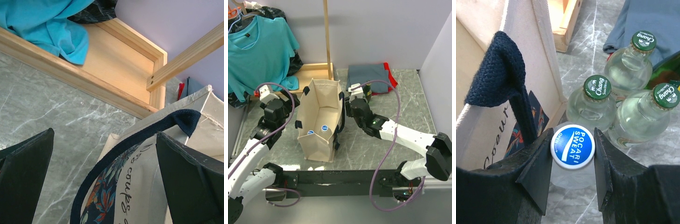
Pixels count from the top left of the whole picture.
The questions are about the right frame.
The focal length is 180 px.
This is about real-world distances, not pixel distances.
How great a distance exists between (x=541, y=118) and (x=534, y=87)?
7.5 centimetres

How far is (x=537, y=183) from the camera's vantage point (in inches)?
3.67

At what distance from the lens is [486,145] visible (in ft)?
0.419

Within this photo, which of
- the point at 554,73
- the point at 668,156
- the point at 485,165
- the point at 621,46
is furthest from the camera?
the point at 621,46

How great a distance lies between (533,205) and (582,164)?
4.1cm

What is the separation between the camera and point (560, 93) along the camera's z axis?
311mm

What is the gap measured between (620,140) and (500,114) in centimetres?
18.5

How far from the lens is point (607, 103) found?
0.642 feet

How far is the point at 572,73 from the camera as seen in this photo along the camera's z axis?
37.0cm

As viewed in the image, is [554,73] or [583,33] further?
[583,33]

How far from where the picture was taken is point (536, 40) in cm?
16.2

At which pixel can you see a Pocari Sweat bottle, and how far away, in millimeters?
(572, 145), 122 millimeters

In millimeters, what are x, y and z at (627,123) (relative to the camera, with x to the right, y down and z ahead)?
(73, 15, 222)

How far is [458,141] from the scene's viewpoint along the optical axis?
82 mm

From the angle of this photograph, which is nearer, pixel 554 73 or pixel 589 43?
pixel 554 73

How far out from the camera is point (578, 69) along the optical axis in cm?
37.3

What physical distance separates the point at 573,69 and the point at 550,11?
156 mm

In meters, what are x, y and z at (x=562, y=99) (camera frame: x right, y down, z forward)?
(-0.009, -0.023, 0.334)
